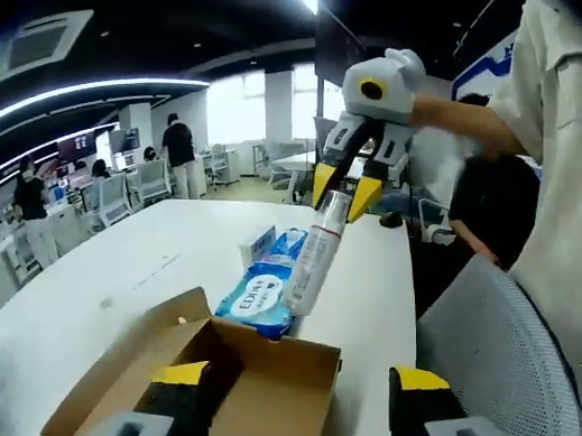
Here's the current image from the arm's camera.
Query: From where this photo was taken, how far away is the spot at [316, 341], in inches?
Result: 12.2 inches
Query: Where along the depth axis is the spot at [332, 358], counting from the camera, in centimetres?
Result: 20.1 centimetres
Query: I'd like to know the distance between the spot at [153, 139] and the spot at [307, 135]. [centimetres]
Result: 396.8 centimetres
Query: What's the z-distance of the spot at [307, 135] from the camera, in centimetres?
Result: 438.4 centimetres
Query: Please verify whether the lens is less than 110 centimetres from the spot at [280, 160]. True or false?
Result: false
